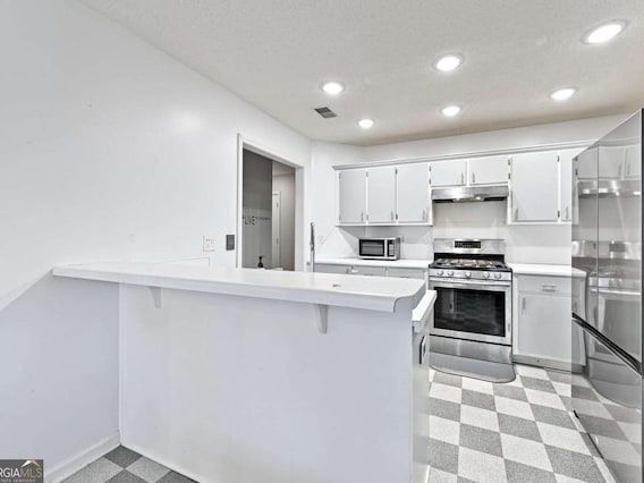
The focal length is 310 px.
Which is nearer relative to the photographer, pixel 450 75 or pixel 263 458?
pixel 263 458

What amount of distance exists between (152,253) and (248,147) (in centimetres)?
139

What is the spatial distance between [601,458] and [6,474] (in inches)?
116

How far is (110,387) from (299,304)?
1.38 m

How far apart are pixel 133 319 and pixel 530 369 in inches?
128

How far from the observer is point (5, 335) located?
4.78 ft

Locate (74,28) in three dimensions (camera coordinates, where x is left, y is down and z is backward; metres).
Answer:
(1.27, -1.09, -1.66)

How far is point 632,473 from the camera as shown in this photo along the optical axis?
52.9 inches

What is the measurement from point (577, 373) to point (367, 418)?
1.71m

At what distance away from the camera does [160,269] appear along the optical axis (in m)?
1.55

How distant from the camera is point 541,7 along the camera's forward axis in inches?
63.2

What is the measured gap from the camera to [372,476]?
117cm

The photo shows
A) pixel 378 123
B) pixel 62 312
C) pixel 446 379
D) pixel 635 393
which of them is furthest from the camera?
pixel 378 123

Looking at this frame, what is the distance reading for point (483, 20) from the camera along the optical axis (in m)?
1.73

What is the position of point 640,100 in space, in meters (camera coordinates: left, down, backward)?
(-2.82, -1.25, -2.64)

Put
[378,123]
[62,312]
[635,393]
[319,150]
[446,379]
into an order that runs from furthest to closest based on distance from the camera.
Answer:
[319,150] → [378,123] → [446,379] → [62,312] → [635,393]

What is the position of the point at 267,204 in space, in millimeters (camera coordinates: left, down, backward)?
(765, -521, -4438)

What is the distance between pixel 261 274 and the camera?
136 centimetres

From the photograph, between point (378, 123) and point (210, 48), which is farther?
point (378, 123)

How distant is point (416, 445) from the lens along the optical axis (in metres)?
1.22

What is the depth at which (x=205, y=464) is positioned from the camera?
157 centimetres

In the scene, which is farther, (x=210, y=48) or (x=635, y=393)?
(x=210, y=48)

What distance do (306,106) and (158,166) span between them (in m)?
1.51
